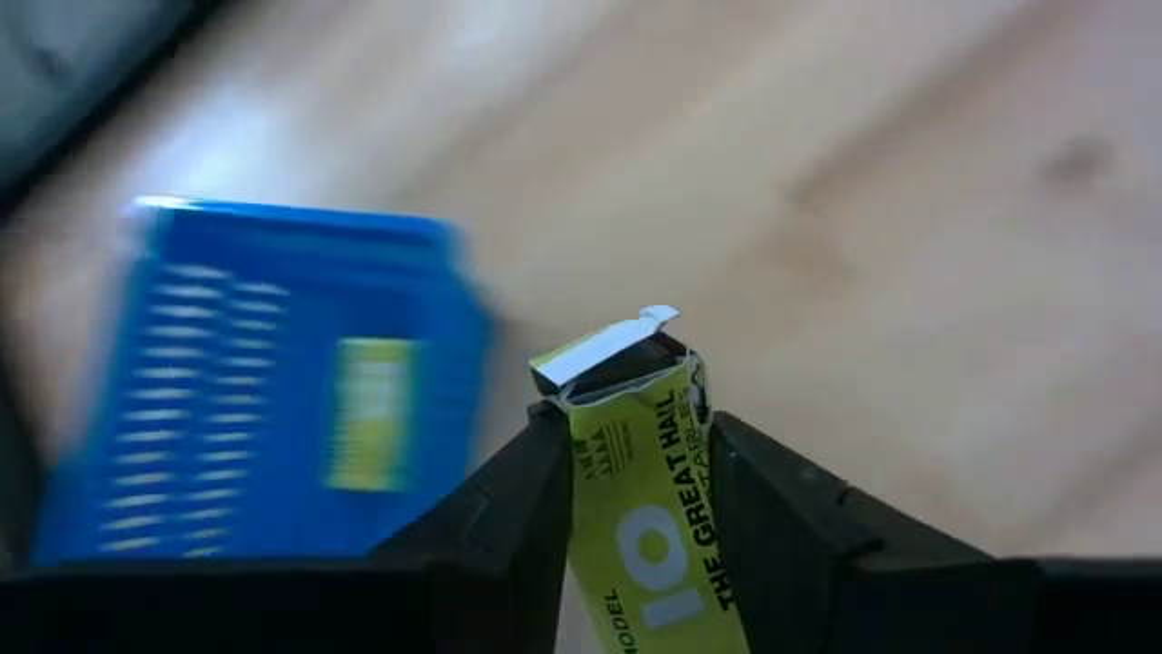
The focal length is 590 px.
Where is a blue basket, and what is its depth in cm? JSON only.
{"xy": [273, 284], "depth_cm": 21.8}
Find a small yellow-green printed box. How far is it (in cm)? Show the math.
Pixel: (373, 426)
Edge pixels: (368, 489), (372, 338)
Apparent size = √((372 - 368)² + (489 - 338)²) = 151 px
Physical size ≈ 5.1 cm
Depth = focal length · physical size / apparent size = 590 · 5.1 / 151 = 19.9 cm
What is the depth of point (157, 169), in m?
0.269
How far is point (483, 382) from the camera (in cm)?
21.0
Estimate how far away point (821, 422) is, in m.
0.181
